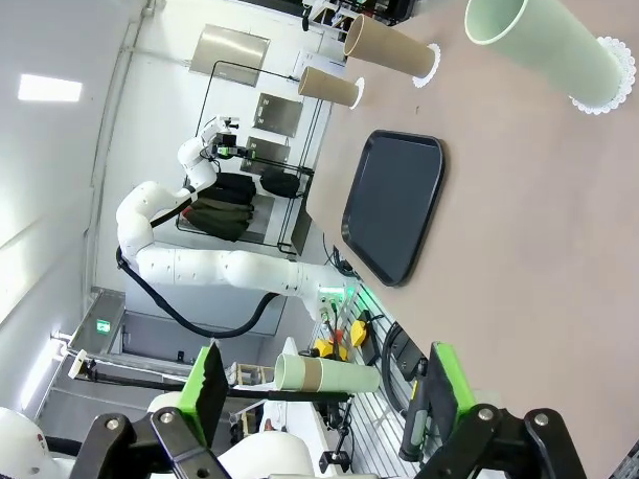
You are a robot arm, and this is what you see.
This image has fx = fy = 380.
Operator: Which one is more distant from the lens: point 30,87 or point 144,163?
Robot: point 144,163
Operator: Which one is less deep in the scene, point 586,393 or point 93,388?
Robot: point 586,393
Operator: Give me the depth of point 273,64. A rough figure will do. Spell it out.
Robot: four hundred nine centimetres
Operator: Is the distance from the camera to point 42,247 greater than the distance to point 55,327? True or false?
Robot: false
